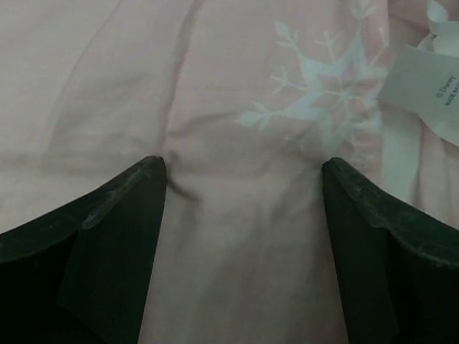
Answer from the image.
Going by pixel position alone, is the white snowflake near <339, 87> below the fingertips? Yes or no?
no
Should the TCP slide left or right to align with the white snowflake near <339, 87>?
right
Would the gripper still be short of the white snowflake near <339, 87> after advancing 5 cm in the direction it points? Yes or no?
no
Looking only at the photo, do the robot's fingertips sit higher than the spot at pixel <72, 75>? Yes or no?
no
